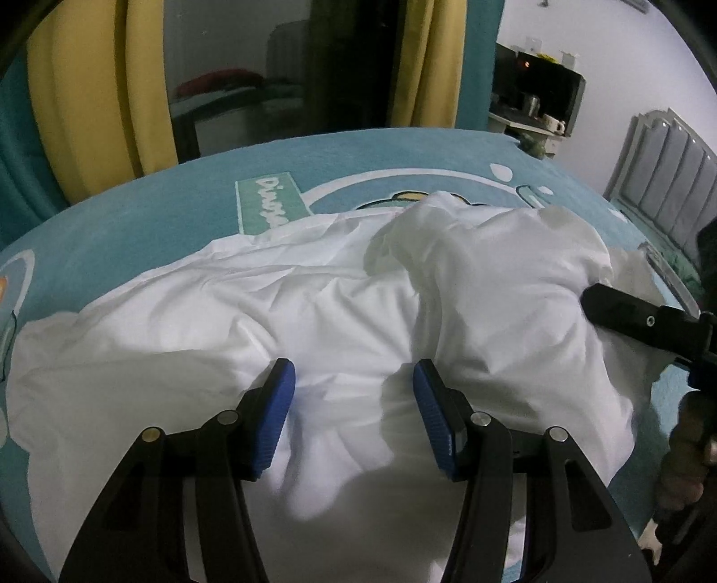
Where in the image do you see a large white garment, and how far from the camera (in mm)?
(341,296), 150 mm

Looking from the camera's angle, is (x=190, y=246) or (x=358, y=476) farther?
(x=190, y=246)

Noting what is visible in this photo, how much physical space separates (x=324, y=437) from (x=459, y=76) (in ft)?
3.037

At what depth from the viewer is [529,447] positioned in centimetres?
6.4

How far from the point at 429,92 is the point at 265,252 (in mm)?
774

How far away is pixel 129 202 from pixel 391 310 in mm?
332

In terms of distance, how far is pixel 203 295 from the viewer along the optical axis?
144mm

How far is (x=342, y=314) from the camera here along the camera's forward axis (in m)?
0.144

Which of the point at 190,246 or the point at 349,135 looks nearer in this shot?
the point at 190,246

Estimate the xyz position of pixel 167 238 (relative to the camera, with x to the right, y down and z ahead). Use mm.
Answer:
(-162, -47, 195)

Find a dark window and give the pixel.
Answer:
[251, 67]

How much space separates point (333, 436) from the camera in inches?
4.26

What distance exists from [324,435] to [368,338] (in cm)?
5.2

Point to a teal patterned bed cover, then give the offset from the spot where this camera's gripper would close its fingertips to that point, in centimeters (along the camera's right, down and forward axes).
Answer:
[148,215], offset (-21.3, -11.4, 8.7)

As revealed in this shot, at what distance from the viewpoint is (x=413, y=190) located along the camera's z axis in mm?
263

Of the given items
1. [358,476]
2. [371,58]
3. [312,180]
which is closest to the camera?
[358,476]

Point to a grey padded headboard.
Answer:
[668,166]

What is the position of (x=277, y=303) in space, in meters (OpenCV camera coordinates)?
(-0.042, 0.006, 0.144)

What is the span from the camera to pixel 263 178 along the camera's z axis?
266 mm

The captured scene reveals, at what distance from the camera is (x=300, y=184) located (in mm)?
257

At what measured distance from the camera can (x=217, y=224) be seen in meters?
0.209
